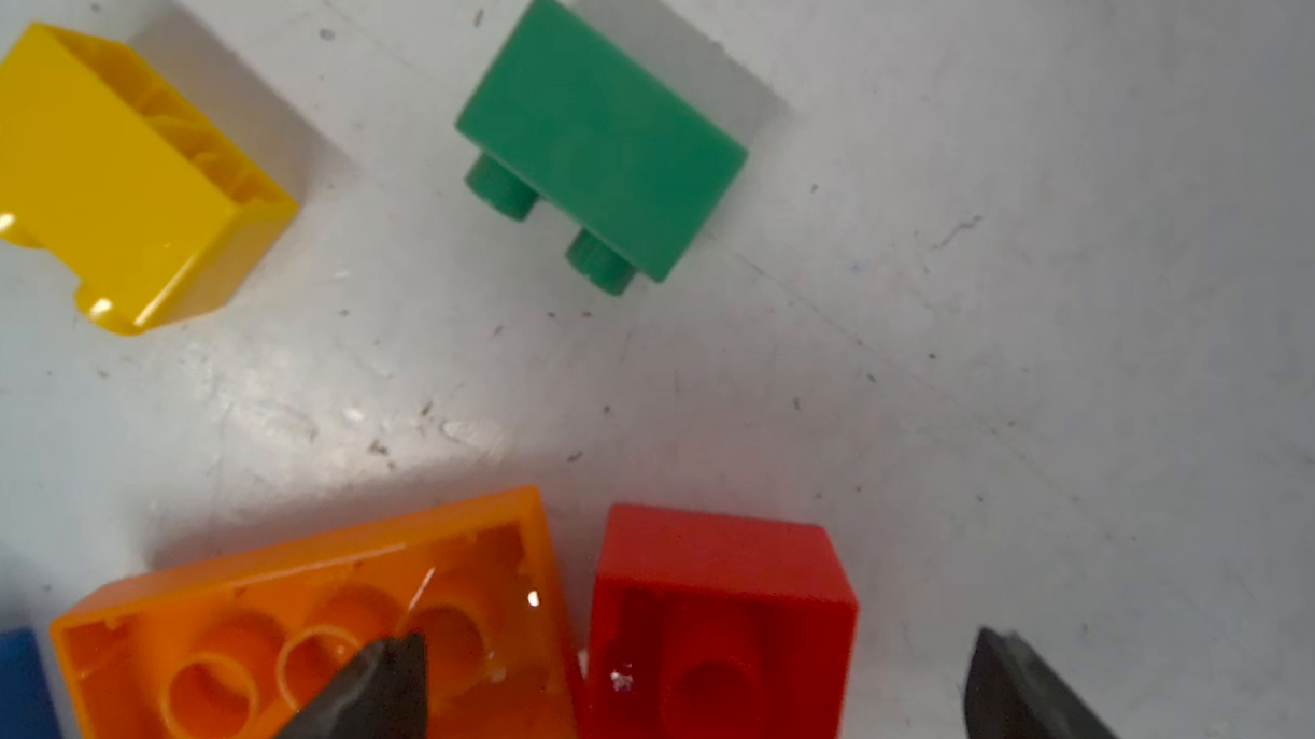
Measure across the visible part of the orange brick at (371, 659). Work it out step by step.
Physical size ≈ 6.4 cm
Opposite edges: (81, 727), (566, 614)
Apparent size = √((566 - 81)² + (727 - 614)²) = 498 px
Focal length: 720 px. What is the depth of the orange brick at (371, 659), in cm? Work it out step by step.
Distance = focal length × physical size / apparent size = 720 × 6.4 / 498 = 9.3 cm
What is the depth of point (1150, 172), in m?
0.11
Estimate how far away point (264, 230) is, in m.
0.10
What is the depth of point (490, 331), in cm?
10.5
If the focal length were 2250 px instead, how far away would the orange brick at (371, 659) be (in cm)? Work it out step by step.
Distance = focal length × physical size / apparent size = 2250 × 6.4 / 498 = 28.9 cm
